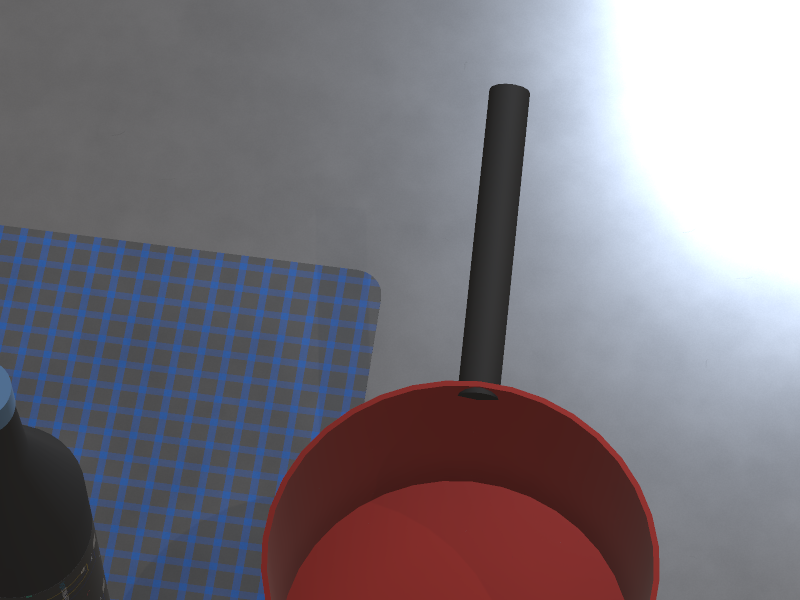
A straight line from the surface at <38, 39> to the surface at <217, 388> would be 0.26 m long.
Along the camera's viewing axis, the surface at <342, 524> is 1.62 m out.
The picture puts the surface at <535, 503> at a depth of 1.63 m.
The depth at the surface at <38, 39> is 1.78 m.
